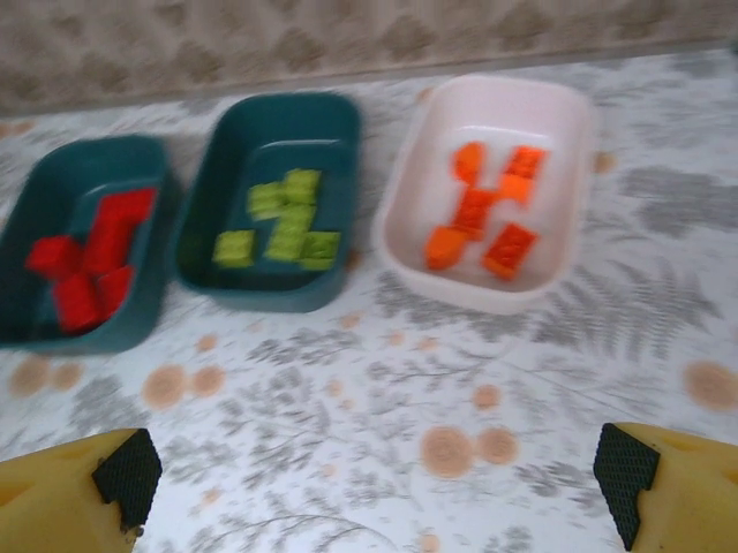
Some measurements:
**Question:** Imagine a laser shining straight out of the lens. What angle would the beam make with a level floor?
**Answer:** 60 deg

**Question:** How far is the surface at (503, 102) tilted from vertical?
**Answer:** 15 deg

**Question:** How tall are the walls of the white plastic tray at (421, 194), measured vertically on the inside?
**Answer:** 6.1 cm

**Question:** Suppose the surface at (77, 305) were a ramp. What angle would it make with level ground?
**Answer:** 1 deg

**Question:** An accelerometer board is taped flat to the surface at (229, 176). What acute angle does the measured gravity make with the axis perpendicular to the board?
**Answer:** 77 deg

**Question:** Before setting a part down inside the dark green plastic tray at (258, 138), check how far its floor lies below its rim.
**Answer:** 6.2 cm

